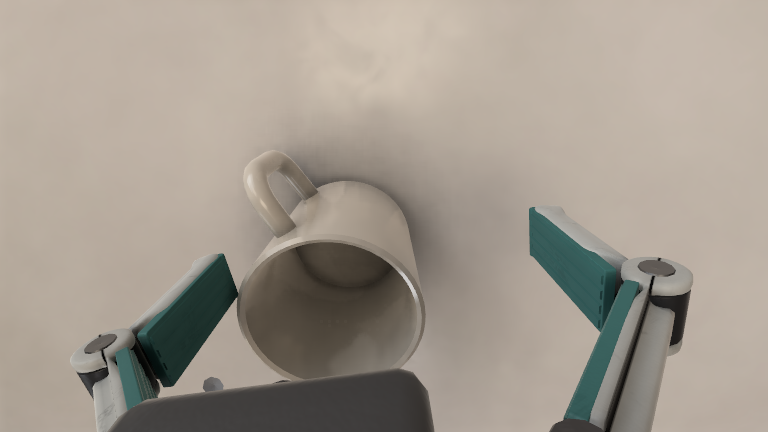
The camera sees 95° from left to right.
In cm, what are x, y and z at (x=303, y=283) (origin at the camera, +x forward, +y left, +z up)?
(24.6, 5.6, -4.7)

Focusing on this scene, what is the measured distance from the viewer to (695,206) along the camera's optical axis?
0.821 feet

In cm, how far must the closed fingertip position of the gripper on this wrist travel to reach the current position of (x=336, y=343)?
7.6

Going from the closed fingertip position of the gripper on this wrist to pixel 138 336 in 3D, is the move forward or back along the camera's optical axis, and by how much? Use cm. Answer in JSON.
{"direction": "back", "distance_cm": 5.4}

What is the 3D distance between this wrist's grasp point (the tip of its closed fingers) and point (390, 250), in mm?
13

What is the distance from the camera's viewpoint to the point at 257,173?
165 millimetres

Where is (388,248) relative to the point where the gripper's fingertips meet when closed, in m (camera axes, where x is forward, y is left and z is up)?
(-0.010, -0.006, 0.003)

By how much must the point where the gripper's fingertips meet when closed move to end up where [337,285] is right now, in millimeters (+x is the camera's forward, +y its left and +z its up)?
(95, 31, -34)

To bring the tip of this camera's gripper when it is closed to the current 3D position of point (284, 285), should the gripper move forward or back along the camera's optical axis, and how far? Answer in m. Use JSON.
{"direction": "forward", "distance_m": 0.052}

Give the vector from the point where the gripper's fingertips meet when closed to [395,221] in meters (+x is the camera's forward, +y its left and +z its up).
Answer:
(0.034, -0.010, 0.014)

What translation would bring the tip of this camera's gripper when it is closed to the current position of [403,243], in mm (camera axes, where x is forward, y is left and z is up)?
(15, -14, 3)

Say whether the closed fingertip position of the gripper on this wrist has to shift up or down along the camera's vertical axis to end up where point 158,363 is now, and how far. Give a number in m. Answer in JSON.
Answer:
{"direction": "down", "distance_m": 0.033}

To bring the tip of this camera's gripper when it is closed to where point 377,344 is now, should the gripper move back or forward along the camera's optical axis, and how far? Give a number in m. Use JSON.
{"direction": "forward", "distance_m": 0.032}

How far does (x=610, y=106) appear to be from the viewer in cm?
22.6

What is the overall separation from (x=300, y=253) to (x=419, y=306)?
0.394 ft

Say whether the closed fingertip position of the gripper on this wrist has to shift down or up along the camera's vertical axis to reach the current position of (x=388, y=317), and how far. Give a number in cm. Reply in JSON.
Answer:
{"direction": "down", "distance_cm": 4.4}

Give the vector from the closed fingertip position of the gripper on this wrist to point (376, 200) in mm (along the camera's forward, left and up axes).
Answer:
(44, 1, 27)

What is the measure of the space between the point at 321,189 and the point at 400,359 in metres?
0.114

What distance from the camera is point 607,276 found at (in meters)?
0.109

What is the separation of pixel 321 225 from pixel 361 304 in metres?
0.101
